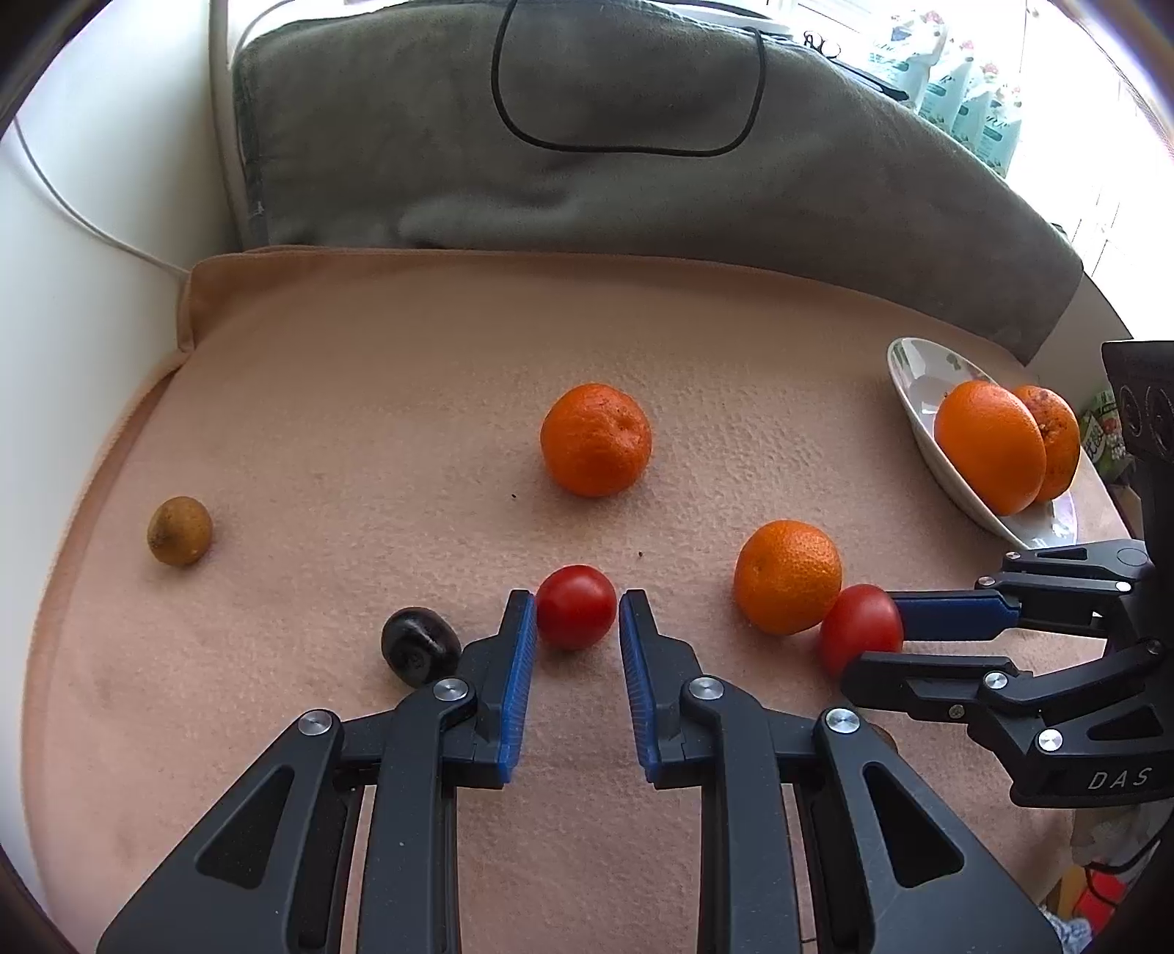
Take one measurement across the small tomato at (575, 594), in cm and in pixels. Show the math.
True size ≈ 2.5 cm
Endpoints: (573, 564), (579, 650)
Size in pixels = √((579 - 573)² + (650 - 564)²) = 86 px
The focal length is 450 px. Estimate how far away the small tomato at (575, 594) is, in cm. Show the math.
Depth = focal length · true size / size in pixels = 450 · 2.5 / 86 = 13.1 cm
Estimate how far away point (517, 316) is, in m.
0.237
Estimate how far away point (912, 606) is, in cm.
12.2
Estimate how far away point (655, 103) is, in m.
0.190
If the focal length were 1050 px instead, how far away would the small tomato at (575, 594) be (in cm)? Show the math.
Depth = focal length · true size / size in pixels = 1050 · 2.5 / 86 = 30.5 cm
